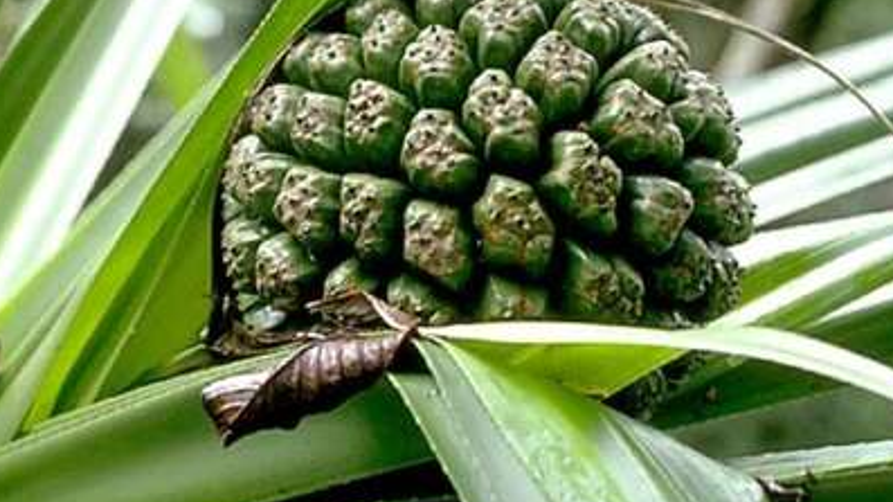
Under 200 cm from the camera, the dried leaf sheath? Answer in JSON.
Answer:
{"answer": true}
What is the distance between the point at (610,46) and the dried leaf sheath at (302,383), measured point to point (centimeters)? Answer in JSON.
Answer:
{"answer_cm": 17.0}
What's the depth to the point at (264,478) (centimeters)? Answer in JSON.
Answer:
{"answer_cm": 88.3}
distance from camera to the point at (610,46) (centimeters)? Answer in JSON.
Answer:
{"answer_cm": 92.8}
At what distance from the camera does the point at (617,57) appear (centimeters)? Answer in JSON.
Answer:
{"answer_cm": 93.3}
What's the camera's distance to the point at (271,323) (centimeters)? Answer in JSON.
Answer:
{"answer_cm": 93.6}
